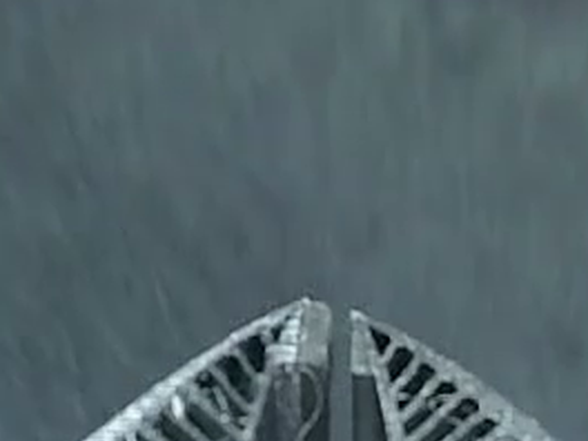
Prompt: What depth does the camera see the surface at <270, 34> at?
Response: It's roughly 22.1cm from the lens.

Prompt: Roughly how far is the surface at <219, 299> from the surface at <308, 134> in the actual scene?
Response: Estimated: 3.9cm.

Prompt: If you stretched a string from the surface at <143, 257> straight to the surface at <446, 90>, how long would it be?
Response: Roughly 7.1cm in a straight line.

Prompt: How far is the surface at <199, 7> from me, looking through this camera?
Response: I'd say 22.7cm.

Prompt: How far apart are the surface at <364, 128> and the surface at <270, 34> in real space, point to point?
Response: Roughly 3.2cm.

